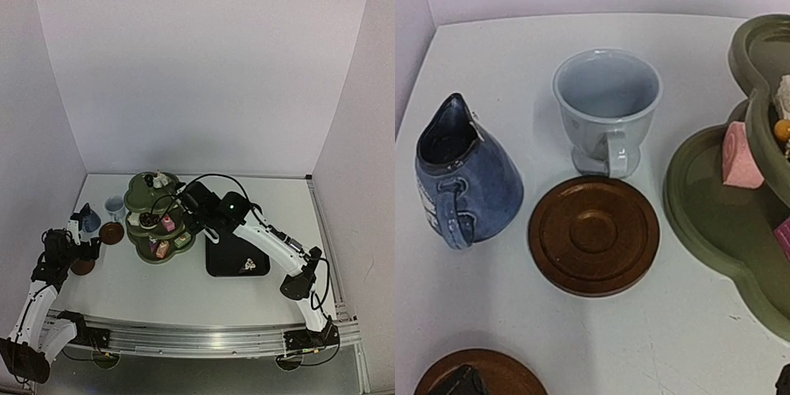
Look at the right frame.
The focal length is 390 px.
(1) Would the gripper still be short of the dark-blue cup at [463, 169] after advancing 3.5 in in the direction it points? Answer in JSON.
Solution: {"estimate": true}
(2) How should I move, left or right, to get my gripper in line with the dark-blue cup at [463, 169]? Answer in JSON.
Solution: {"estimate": "left"}
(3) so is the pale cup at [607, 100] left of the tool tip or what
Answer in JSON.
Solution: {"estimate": true}
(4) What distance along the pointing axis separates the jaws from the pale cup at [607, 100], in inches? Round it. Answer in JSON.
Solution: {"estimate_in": 11}
